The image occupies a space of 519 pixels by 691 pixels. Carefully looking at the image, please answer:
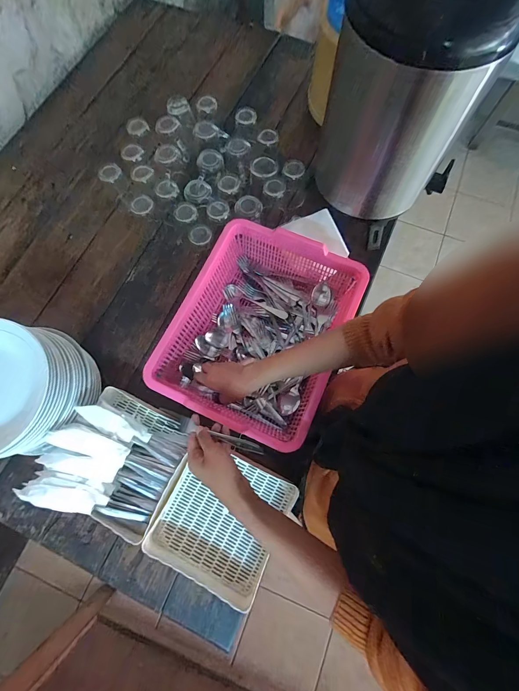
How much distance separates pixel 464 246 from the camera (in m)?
1.519

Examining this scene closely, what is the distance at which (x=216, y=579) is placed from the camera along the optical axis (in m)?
0.548

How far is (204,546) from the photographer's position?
58.2 centimetres

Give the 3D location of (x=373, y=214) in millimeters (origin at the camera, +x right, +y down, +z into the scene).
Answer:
(247, -285, 660)

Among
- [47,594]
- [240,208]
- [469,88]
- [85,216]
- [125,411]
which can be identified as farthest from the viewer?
[47,594]

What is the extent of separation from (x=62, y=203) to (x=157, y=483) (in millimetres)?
756

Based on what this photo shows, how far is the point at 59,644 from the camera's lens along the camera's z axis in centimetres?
85.6

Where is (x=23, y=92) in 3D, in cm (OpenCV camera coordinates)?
(-68.0, -73.0, 87.7)

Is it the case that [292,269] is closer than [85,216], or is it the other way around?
[292,269]

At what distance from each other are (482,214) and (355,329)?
5.812 feet

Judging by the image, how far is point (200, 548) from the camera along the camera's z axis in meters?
0.578

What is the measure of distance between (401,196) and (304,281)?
255 mm

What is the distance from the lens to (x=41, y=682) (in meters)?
0.755

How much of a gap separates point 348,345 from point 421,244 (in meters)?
1.374

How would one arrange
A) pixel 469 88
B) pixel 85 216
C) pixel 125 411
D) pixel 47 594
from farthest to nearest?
pixel 47 594
pixel 85 216
pixel 125 411
pixel 469 88

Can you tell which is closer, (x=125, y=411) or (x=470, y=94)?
(x=470, y=94)

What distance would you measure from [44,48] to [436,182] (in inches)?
45.01

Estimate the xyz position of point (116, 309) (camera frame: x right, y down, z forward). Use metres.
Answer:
(-0.331, -0.084, 0.701)

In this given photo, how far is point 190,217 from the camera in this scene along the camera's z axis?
0.681 metres

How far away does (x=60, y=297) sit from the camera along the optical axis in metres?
0.715

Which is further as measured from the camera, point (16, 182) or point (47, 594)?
point (47, 594)

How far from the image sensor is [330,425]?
0.449 meters

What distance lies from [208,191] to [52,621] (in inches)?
62.56
